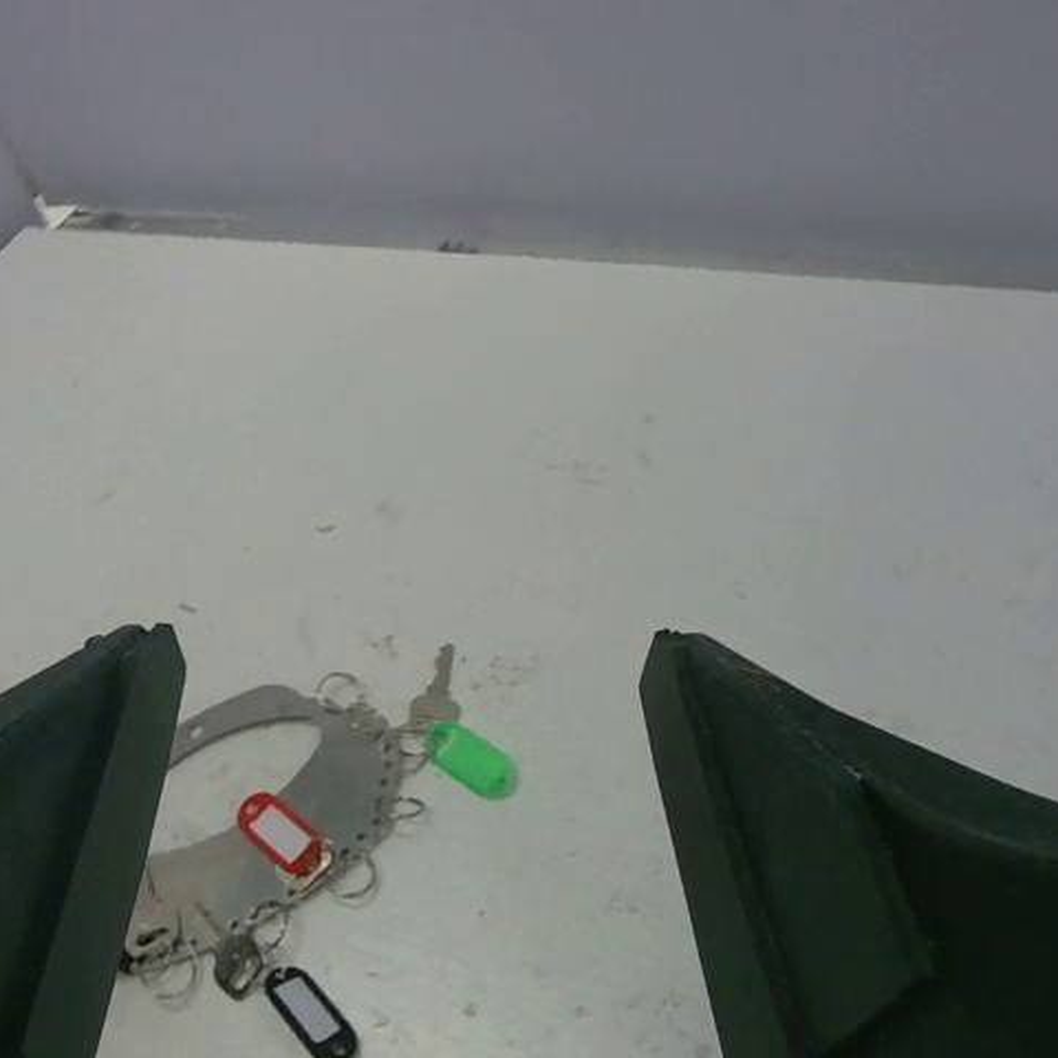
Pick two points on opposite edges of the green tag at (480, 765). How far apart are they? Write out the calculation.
Actual size ~ 4.7 cm
Endpoints: (431, 733), (512, 787)
Size in pixels = sqrt((512 - 431)**2 + (787 - 733)**2) = 97 px
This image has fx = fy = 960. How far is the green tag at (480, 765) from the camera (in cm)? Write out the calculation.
Depth = focal length * actual size / size in pixels = 960 * 4.7 / 97 = 46.5 cm
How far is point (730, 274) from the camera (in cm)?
66.8
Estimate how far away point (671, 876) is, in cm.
40.9
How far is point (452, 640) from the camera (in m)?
0.508
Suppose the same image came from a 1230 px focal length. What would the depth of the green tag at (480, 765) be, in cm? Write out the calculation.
Depth = focal length * actual size / size in pixels = 1230 * 4.7 / 97 = 59.6 cm
